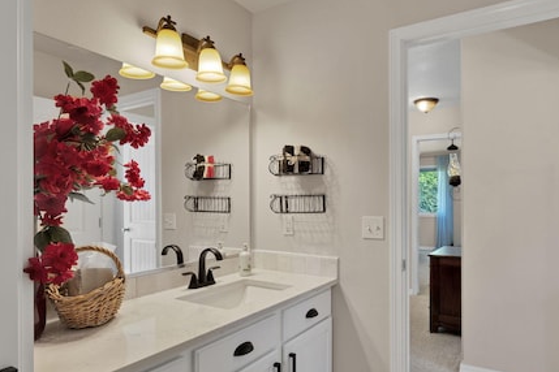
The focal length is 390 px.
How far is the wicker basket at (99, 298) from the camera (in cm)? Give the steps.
Edges: (86, 245), (86, 328)
Actual size: about 28.5 cm
Size in pixels = 328 - 245 = 83 px
Distance = focal length * actual size / size in pixels = 390 * 28.5 / 83 = 133.9 cm
